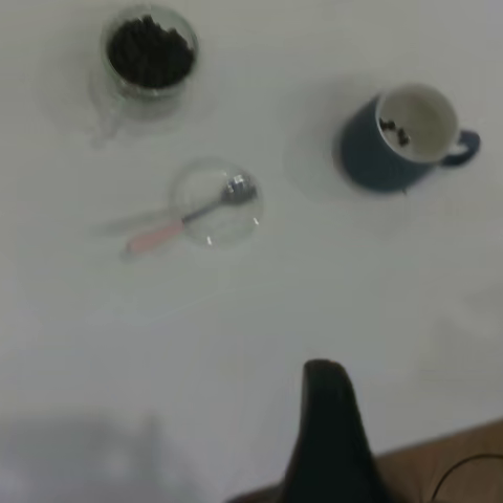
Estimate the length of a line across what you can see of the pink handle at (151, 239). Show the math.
Real span ~ 5.6 cm
Edge pixels: (127, 249), (183, 228)
Span in the image = sqrt((183 - 127)**2 + (249 - 228)**2) = 60 px
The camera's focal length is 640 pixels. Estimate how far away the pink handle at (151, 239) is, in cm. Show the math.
Distance from the camera = focal length * real span / span in the image = 640 * 5.6 / 60 = 59.7 cm
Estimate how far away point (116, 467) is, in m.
0.547
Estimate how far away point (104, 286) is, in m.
0.578
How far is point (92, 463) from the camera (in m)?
0.544
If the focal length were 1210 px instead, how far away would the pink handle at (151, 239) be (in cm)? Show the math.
Distance from the camera = focal length * real span / span in the image = 1210 * 5.6 / 60 = 112.9 cm
